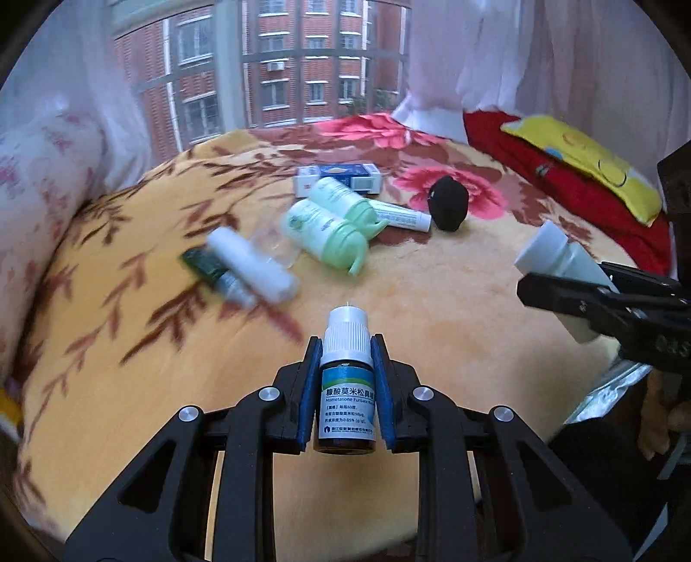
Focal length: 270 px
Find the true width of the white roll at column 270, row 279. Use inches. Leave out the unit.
1.1

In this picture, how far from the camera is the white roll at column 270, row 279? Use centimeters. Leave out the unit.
21.1

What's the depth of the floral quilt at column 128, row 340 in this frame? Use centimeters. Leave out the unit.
17.5

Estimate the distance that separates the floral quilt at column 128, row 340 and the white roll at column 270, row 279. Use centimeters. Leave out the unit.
15.0

